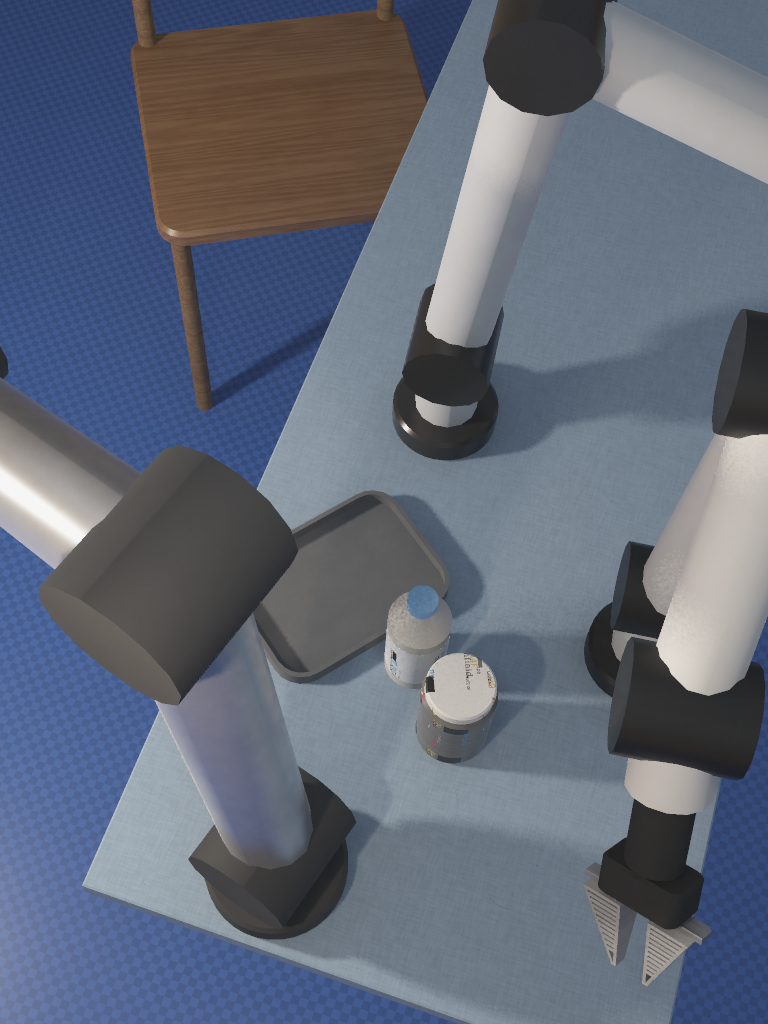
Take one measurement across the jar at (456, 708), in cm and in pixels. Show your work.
Real size ≈ 7.1 cm
Endpoints: (419, 702), (493, 714)
Apparent size = √((493 − 419)² + (714 − 702)²) = 75 px
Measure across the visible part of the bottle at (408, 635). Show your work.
Real size ≈ 6.1 cm
Endpoints: (386, 633), (448, 640)
Apparent size = √((448 − 386)² + (640 − 633)²) = 62 px
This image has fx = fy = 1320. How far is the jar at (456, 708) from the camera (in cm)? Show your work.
Depth = focal length × real size / apparent size = 1320 × 7.1 / 75 = 125.0 cm
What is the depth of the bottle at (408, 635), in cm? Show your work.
Depth = focal length × real size / apparent size = 1320 × 6.1 / 62 = 129.9 cm
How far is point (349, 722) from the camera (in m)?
1.354
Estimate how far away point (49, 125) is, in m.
2.589
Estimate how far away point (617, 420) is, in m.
1.546
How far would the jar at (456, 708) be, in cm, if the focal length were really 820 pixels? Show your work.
Depth = focal length × real size / apparent size = 820 × 7.1 / 75 = 77.6 cm
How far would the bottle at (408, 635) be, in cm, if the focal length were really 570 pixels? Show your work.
Depth = focal length × real size / apparent size = 570 × 6.1 / 62 = 56.1 cm
